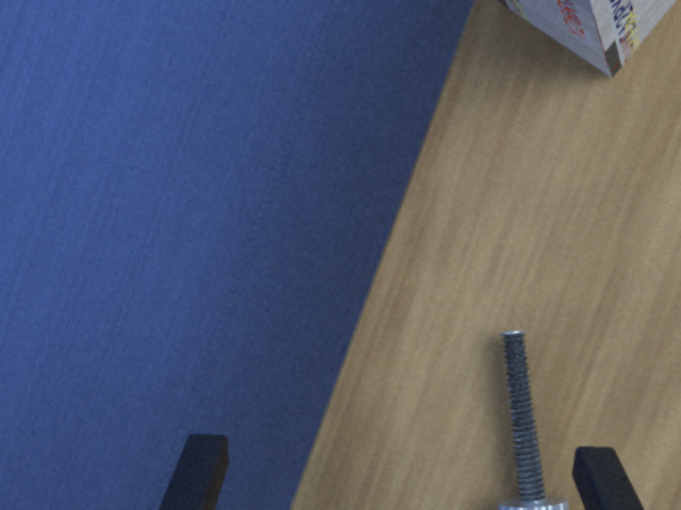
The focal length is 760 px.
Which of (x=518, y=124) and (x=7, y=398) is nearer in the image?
(x=518, y=124)

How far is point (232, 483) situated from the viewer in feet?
2.474

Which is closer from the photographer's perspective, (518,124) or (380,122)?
(518,124)

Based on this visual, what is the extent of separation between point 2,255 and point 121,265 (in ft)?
0.309

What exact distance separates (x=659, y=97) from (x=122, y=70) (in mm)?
316

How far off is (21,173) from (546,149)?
289mm

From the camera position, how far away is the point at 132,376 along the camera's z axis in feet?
1.851

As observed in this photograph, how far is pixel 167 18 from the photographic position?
47.7 cm

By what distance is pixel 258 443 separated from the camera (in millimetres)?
773

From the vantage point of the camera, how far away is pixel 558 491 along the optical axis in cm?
27.0

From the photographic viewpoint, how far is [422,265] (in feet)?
0.989

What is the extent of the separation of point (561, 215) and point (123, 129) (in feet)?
0.982

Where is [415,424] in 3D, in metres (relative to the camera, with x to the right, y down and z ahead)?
(0.029, 0.067, 0.295)

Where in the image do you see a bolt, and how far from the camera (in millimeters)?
[525, 432], 261 millimeters

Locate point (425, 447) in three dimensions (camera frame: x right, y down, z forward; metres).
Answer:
(0.033, 0.075, 0.293)

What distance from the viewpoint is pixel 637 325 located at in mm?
264

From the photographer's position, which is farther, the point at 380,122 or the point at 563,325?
the point at 380,122

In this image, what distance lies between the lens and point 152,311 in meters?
0.559
